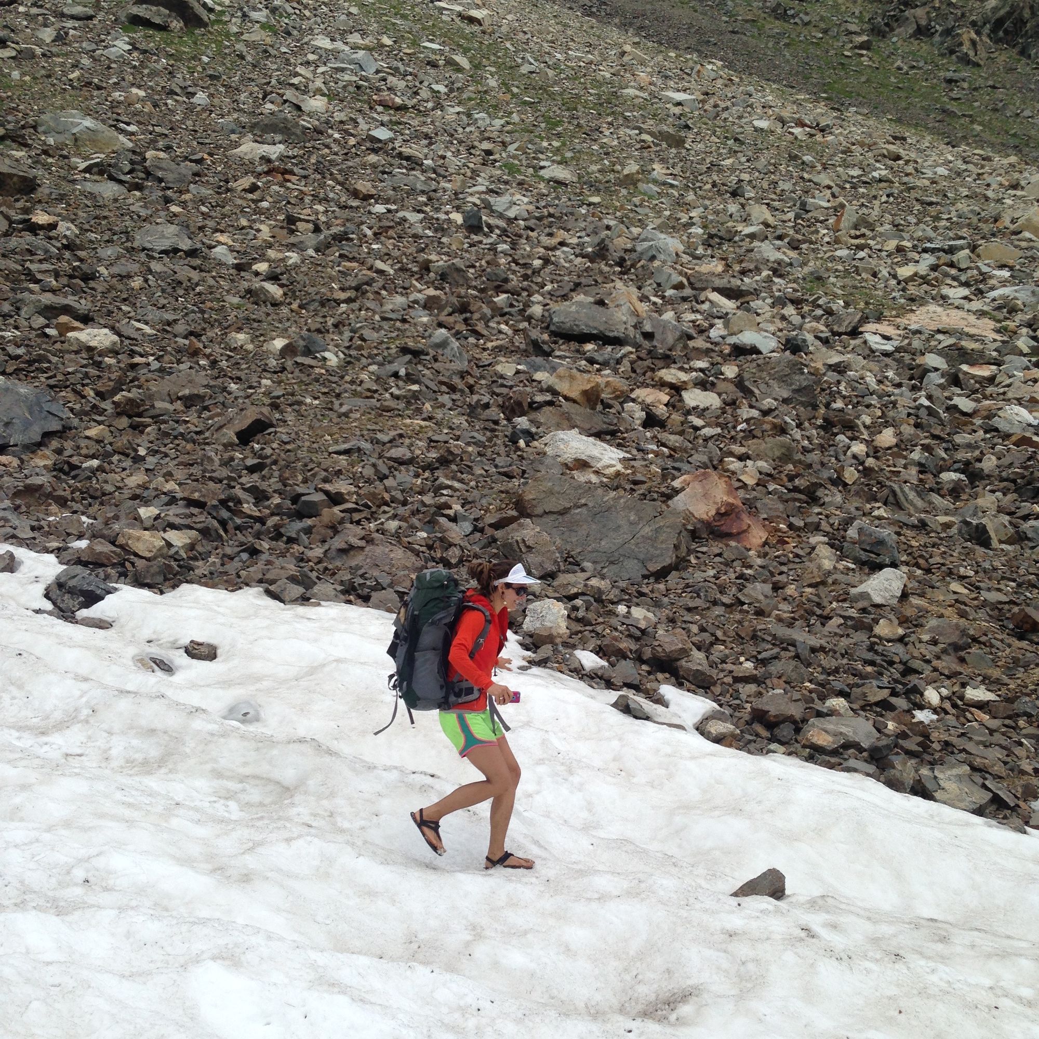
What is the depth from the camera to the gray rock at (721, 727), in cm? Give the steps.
Edge pixels: (703, 715), (738, 741)
Physical size across the line of sight ≈ 35.1 cm
Apparent size = √((738 − 703)² + (741 − 715)²) = 44 px
Focal length ≈ 940 px
Depth = focal length × physical size / apparent size = 940 × 35.1 / 44 = 749.9 cm
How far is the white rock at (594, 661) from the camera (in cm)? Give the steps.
Edge pixels: (573, 651), (604, 670)
Physical size across the line of sight ≈ 32.6 cm
Apparent size = √((604 − 573)² + (670 − 651)²) = 36 px
Depth = focal length × physical size / apparent size = 940 × 32.6 / 36 = 851.2 cm
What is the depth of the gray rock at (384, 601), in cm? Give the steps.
Edge pixels: (368, 602), (400, 602)
Physical size across the line of sight ≈ 30.2 cm
Apparent size = 400 − 368 = 32 px
Depth = focal length × physical size / apparent size = 940 × 30.2 / 32 = 887.1 cm
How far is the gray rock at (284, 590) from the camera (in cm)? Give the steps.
Edge pixels: (267, 585), (298, 600)
Physical size across the line of sight ≈ 32.6 cm
Apparent size = √((298 − 267)² + (600 − 585)²) = 34 px
Depth = focal length × physical size / apparent size = 940 × 32.6 / 34 = 901.3 cm
